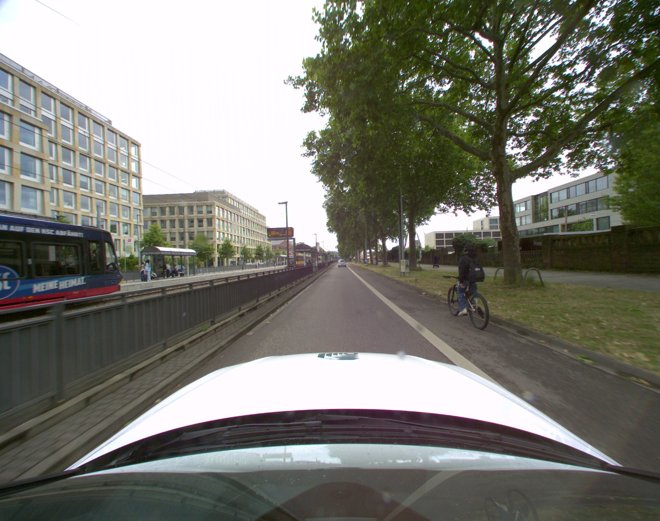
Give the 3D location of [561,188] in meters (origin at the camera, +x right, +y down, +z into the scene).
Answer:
(50.42, -15.45, 54.99)

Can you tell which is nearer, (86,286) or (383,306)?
(383,306)

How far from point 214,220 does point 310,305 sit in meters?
71.7

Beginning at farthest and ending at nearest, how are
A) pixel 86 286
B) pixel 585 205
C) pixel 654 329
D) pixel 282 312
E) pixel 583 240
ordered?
pixel 585 205, pixel 583 240, pixel 86 286, pixel 282 312, pixel 654 329

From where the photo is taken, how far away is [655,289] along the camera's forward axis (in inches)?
314

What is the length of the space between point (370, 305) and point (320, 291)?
4549 millimetres

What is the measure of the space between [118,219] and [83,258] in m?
55.1

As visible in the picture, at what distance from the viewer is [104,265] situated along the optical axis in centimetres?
1128

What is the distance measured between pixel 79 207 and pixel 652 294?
67.0 m

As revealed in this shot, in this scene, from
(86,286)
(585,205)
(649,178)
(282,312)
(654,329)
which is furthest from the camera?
(585,205)

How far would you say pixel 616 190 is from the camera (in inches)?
847

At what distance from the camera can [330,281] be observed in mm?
18129

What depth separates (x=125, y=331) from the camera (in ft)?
10.2

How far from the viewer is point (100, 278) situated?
10.9 m

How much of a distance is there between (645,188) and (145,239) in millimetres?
58287

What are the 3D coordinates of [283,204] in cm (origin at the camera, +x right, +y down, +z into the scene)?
(-294, -311, 1416)

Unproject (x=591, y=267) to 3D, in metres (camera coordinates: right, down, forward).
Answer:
(15.75, 0.53, 15.14)

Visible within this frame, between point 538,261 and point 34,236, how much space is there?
2829 centimetres

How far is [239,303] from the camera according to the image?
656 centimetres

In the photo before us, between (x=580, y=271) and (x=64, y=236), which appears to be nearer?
(x=64, y=236)

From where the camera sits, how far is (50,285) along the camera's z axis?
894cm

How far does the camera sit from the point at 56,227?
9242 mm

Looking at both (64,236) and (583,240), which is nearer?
(64,236)
